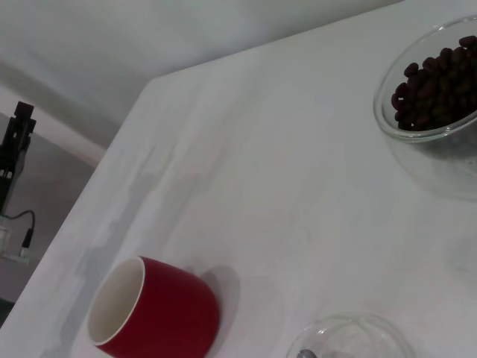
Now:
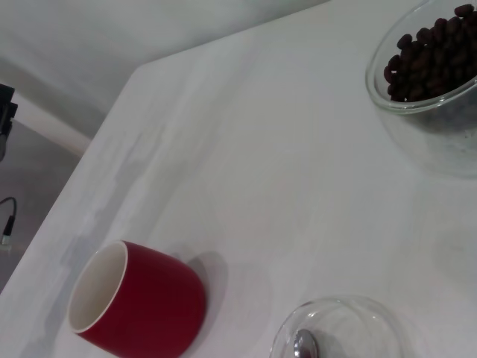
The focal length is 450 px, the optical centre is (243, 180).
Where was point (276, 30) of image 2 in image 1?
[287, 49]
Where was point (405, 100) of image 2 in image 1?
[411, 126]
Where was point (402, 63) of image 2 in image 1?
[408, 91]
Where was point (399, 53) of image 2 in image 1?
[405, 81]
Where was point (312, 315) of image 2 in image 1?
[322, 332]
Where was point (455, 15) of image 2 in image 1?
[459, 45]
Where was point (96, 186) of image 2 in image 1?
[110, 198]
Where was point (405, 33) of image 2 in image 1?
[411, 62]
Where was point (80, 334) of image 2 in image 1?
[99, 346]
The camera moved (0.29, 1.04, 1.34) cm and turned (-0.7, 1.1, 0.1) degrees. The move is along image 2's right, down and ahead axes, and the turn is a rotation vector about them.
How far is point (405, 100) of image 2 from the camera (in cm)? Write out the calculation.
Same point in image 1: (411, 126)
Lens distortion: small
Without the rotation = (411, 126) rotated by (0.7, -1.1, -0.1) degrees = (401, 121)
Parallax in y = 121 - 100 = 21 px
Pixels from centre = 121 - 180 = -59 px
Depth = (focal length * move down - pixels from centre * move ahead) / parallax = (450 * 1.04 - (-59) * 1.34) / 21 = (468 - (-79.06)) / 21 = 547.06 / 21 = 26.1 cm
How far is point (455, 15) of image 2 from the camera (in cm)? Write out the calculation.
Same point in image 1: (459, 45)
Lens distortion: small
Without the rotation = (459, 45) rotated by (0.7, -1.1, -0.1) degrees = (449, 40)
Parallax in y = 40 - 15 = 25 px
Pixels from centre = 40 - 180 = -140 px
Depth = (focal length * move down - pixels from centre * move ahead) / parallax = (450 * 1.04 - (-140) * 1.34) / 25 = (468 - (-187.6)) / 25 = 655.6 / 25 = 26.2 cm
